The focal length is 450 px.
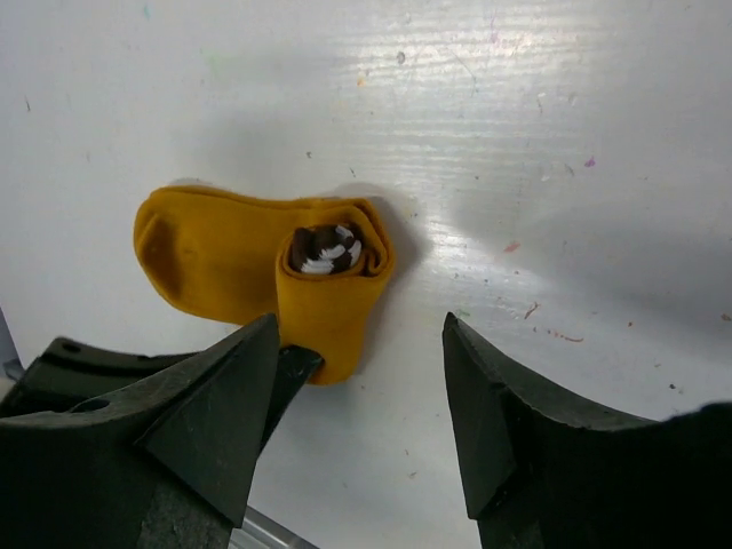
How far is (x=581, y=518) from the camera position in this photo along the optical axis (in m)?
0.055

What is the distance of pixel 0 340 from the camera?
1.888ft

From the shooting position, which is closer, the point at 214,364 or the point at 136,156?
the point at 214,364

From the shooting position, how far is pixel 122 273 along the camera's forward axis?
1.150 ft

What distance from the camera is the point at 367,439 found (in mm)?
259

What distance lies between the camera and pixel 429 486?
0.245m

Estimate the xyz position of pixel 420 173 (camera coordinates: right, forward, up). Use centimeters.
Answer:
(1.9, 18.8, 4.1)

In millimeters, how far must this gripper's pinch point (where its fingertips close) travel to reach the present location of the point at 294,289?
47

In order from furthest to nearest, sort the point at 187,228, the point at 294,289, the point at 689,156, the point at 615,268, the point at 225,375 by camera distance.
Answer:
the point at 187,228 > the point at 294,289 > the point at 615,268 > the point at 689,156 > the point at 225,375

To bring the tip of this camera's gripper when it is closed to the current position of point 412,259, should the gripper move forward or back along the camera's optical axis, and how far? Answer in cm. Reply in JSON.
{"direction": "forward", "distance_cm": 5.4}

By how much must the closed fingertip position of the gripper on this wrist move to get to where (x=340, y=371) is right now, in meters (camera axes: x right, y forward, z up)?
(-0.012, 0.078, -0.032)

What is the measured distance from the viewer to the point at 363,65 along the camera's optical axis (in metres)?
0.185

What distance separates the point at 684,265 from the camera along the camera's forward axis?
0.483ft

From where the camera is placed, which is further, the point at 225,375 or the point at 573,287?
the point at 573,287

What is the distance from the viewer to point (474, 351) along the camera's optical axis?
0.357 ft

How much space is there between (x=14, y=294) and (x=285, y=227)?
1.484 ft

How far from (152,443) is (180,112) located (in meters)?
0.234

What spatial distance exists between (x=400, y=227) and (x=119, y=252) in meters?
0.252

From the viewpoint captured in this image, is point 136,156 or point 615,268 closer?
point 615,268

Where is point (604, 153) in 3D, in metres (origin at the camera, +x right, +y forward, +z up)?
(0.077, 0.149, 0.040)

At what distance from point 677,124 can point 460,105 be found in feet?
0.234

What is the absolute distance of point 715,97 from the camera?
0.129 meters

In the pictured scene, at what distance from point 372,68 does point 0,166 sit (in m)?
0.409

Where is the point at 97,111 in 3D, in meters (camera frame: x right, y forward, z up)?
(-0.186, 0.298, 0.108)

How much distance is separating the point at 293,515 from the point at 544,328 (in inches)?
9.90

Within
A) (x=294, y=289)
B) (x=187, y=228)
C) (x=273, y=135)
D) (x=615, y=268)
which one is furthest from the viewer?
(x=187, y=228)

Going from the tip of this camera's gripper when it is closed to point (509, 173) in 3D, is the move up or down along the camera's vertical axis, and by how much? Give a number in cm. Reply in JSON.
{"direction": "up", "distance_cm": 5.5}
